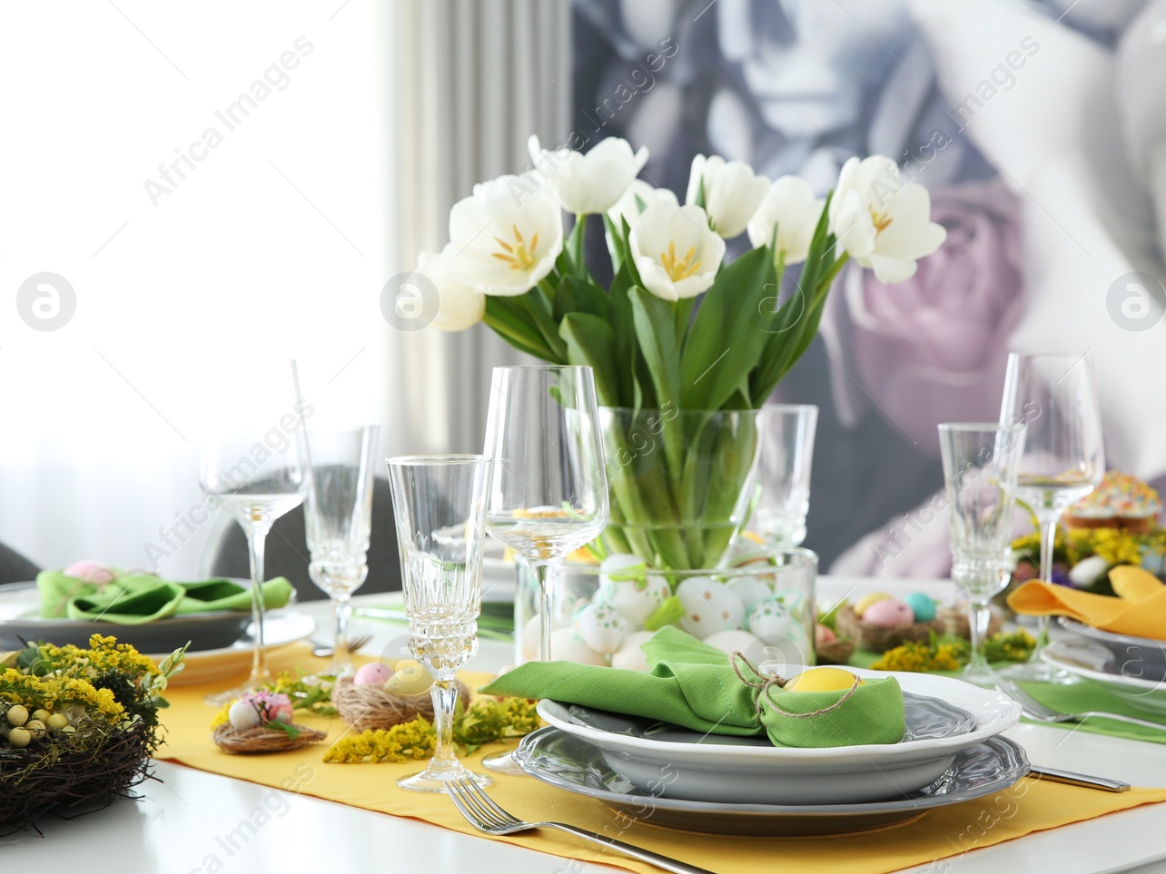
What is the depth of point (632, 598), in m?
1.134
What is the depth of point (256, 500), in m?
1.260
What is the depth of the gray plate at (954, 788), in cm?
82.2
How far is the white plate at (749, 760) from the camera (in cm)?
79.5
